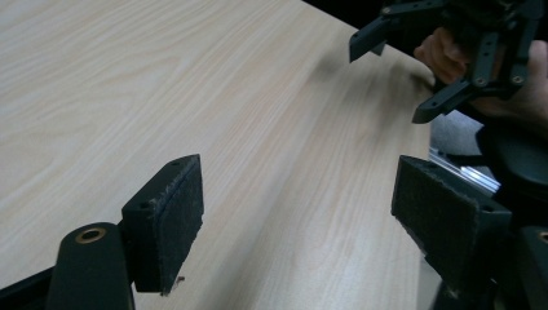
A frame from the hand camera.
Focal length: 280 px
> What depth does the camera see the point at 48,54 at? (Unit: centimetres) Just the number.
20.8
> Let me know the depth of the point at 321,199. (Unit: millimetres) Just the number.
197
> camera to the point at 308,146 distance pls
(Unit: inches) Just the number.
8.8
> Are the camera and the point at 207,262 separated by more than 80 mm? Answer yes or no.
Yes
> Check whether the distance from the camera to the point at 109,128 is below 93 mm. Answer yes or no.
No
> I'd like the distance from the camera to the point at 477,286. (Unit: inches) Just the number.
2.7
